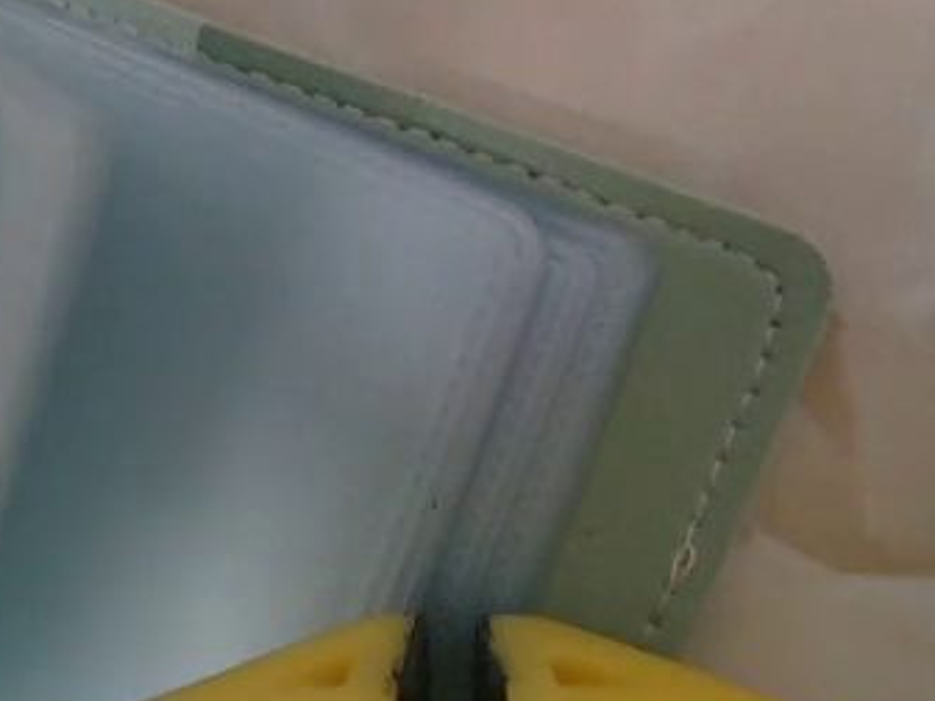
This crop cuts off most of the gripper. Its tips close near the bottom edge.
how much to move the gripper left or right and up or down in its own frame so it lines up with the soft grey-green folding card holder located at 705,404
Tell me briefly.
Move 20 millimeters right and 23 millimeters up.

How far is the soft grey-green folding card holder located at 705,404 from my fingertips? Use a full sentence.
The separation between the fingertips and the soft grey-green folding card holder located at 705,404 measures 31 millimeters.

